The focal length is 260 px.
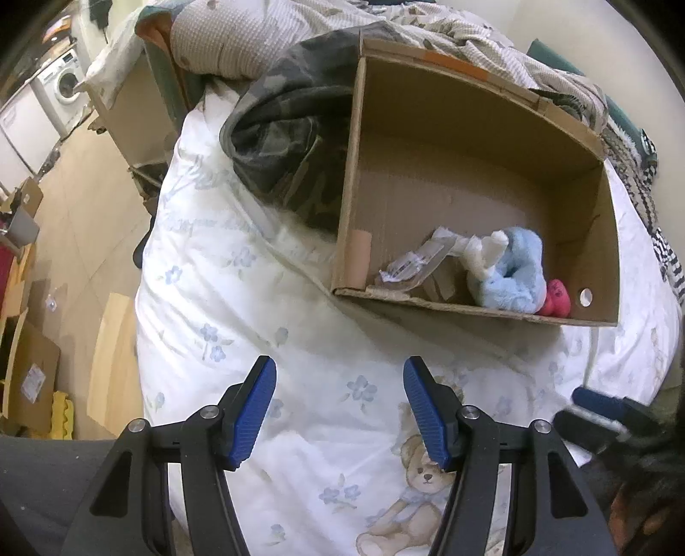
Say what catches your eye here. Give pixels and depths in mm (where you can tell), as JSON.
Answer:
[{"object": "pink soft toy", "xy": [556, 299], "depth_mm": 212}, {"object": "blue-and-white plush toy", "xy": [509, 273], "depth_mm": 216}, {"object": "open cardboard box", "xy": [483, 119], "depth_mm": 182}, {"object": "clear plastic packet", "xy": [420, 261]}, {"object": "washing machine", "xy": [64, 81]}, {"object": "dark camouflage cloth", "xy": [282, 128], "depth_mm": 223}]

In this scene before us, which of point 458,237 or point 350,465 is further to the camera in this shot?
point 458,237

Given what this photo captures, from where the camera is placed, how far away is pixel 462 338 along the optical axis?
0.707 feet

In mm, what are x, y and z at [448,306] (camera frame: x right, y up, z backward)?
(60, -9, -138)

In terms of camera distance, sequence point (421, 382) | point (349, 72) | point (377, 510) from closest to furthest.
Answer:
point (421, 382), point (377, 510), point (349, 72)

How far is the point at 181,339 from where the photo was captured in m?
0.194

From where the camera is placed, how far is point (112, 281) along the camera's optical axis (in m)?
0.676

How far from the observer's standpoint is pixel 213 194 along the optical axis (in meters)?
0.247

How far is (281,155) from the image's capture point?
0.207 m

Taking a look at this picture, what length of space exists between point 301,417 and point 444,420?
14.3cm

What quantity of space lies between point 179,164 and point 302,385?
0.313 metres

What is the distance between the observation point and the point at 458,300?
0.225 meters

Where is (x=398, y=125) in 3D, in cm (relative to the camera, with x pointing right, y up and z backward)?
(5.9, 16.7, -22.5)

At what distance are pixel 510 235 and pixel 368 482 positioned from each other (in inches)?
9.76

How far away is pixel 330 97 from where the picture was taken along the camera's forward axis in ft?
0.773

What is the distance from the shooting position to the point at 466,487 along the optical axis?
0.146 feet

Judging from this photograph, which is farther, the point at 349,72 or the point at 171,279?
the point at 349,72

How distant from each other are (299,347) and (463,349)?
142mm
